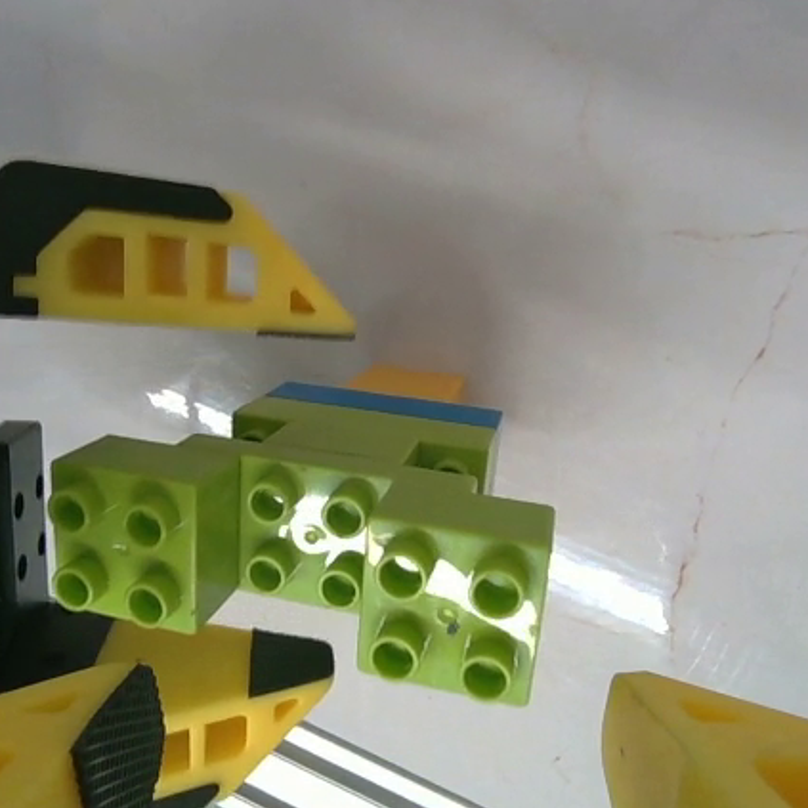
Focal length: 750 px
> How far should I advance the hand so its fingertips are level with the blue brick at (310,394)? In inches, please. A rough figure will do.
4
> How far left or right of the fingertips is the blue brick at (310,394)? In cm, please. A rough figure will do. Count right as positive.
-2
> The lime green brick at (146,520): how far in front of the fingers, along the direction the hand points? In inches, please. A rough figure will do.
2
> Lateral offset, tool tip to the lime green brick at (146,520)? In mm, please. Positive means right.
-45
